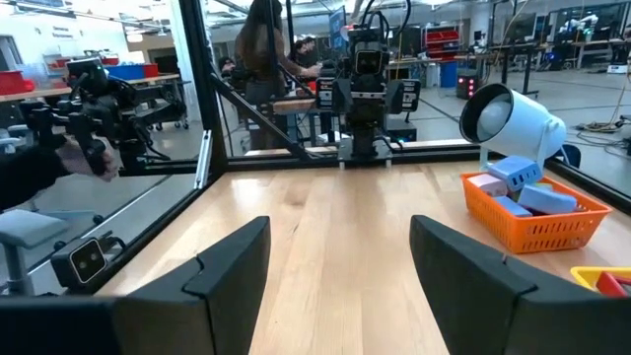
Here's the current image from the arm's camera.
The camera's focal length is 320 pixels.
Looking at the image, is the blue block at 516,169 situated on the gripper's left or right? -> right
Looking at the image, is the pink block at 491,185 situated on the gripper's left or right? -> right
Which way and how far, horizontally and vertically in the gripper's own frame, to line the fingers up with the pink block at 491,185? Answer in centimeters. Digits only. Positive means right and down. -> (24.0, 11.6)
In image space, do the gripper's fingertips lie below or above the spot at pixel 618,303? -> Above
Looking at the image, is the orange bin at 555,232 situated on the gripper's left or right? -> right
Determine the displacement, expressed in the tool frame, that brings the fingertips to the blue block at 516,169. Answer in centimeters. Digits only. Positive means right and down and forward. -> (27.2, 9.2, 32.6)
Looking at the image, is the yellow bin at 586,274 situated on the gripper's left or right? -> right
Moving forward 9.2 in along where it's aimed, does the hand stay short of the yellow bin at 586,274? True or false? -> False
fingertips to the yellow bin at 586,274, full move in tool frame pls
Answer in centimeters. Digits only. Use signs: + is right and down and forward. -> (22.3, 11.9, 13.0)
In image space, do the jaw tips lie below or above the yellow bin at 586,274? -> Above
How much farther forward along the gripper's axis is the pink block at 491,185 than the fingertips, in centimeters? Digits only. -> 32.2
